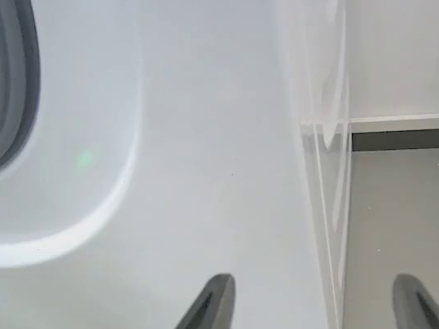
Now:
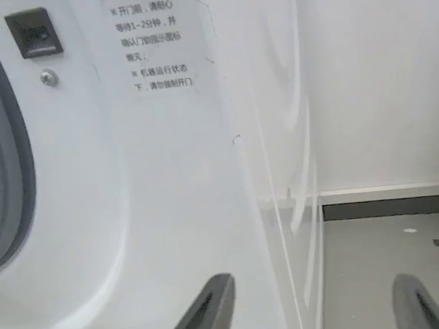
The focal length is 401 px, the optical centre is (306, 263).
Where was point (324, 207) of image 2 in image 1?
[354, 135]
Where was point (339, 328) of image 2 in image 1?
[363, 261]
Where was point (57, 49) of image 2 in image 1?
out of view
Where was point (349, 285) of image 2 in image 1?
[376, 218]
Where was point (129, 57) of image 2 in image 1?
out of view
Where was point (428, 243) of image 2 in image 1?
out of view
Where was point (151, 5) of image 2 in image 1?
out of view
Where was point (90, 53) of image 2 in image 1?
out of view
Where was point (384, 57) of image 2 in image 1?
out of view
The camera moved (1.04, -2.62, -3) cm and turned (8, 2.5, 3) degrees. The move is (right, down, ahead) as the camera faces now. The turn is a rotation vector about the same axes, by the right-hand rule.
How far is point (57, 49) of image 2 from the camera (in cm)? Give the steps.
Same point in image 1: out of view, so can't triangulate
Estimated depth ≈ 20.2 cm
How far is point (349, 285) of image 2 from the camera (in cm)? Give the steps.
Same point in image 1: (376, 218)
Lens distortion: small
With the camera's turn undone = (376, 218) rotated by (-8, -2.5, -3) degrees = (357, 271)
Disparity in y = 271 - 285 = -14 px
Pixels from centre = 271 - 263 = 8 px
Depth = (focal length · move down - pixels from centre · move ahead) / disparity = (401 · (-2.62) - 8 · (-3)) / (-14) = (-1050.62 - (-24)) / (-14) = -1026.62 / (-14) = 73.3 cm
